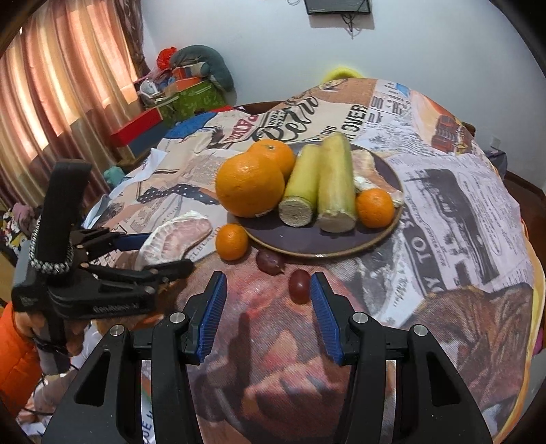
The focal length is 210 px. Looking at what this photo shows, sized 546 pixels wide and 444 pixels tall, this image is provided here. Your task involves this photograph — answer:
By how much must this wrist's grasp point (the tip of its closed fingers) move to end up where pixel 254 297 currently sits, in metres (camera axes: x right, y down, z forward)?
(-0.011, 0.021, 0.035)

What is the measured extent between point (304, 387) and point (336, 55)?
5.115 ft

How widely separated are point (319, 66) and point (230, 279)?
1.498 metres

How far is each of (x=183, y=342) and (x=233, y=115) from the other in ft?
3.474

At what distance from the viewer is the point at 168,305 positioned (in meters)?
0.169

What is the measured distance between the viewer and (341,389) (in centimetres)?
10.1

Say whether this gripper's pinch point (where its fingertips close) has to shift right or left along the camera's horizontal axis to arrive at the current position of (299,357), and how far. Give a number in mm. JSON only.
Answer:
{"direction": "right", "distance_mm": 21}

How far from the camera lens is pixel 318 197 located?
7.66 inches

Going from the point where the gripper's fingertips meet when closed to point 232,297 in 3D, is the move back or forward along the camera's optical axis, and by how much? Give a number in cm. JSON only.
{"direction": "forward", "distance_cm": 3.8}

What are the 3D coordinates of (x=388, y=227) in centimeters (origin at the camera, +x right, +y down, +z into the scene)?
(11.1, 0.1, 17.1)

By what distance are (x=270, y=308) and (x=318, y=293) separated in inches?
2.58

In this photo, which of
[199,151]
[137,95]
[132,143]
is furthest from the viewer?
[137,95]

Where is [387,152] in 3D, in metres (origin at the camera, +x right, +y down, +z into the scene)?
(0.190, -0.117, 0.280)

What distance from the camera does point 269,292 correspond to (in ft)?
0.543

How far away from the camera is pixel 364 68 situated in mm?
971

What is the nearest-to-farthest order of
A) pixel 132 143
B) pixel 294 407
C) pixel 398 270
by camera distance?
1. pixel 294 407
2. pixel 398 270
3. pixel 132 143

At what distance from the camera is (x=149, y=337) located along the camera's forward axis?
0.221 ft

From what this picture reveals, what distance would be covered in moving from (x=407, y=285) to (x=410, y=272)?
0.014m

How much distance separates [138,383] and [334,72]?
1.565 metres

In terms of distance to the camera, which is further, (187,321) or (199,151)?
(199,151)

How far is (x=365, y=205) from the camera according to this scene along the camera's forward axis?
170mm

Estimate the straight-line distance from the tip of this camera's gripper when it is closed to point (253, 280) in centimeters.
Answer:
5.0

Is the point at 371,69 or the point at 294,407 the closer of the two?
the point at 294,407

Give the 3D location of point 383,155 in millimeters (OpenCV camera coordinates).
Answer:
(176, -107, 271)

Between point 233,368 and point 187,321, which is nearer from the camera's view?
point 187,321

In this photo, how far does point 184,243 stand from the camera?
0.685ft

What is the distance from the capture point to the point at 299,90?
1.300 meters
